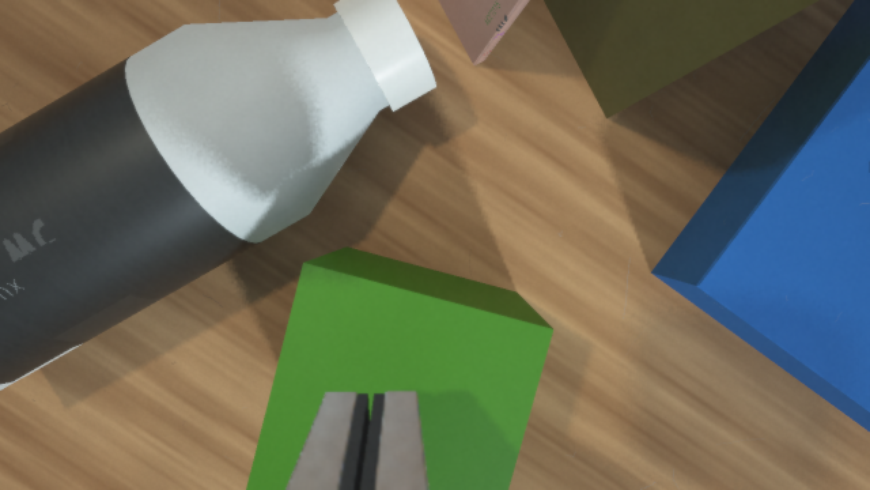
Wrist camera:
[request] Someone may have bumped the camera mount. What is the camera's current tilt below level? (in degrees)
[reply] 87°
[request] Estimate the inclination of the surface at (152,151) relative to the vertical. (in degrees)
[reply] 85°
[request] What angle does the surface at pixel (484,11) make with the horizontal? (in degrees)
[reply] 76°
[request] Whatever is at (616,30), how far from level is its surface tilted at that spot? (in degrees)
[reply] 90°
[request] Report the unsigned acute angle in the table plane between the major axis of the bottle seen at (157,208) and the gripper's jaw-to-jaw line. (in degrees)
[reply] 29°
